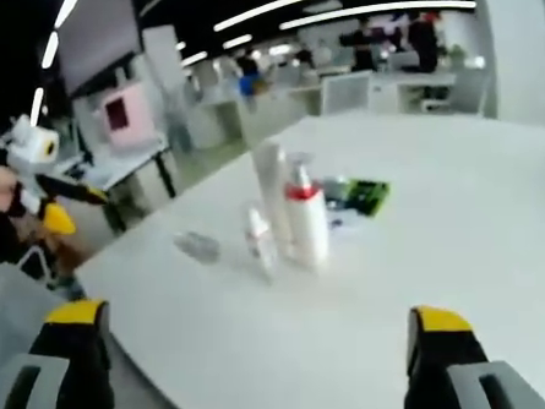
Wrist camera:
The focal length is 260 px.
Measured from the camera, pixel x=423, y=107 sits behind pixel x=214, y=299 by 1.52 meters.
Measured from the camera, pixel x=276, y=37 sits behind pixel x=262, y=363 by 4.25 meters.
Measured from the camera, pixel x=404, y=64 sits behind pixel x=457, y=157 by 2.23 meters.
Taking depth into account, pixel x=404, y=64 and pixel x=276, y=37 are 2.87 meters apart.
The picture puts pixel x=361, y=36 at a depth of 3.90 meters.
Measured in 3D, the distance from pixel x=423, y=107 to pixel x=361, y=36 is 3.06 meters.
